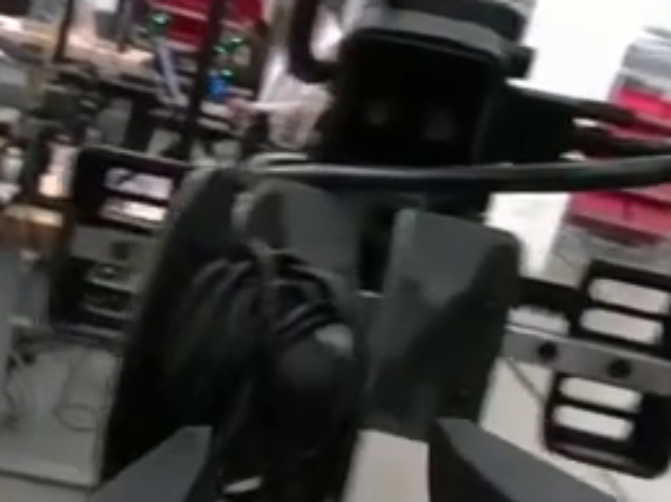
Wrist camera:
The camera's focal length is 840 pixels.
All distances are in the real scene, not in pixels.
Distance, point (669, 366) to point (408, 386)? 7.1 centimeters.
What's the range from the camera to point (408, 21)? 25.0 centimeters.
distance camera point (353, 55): 24.2 centimeters.
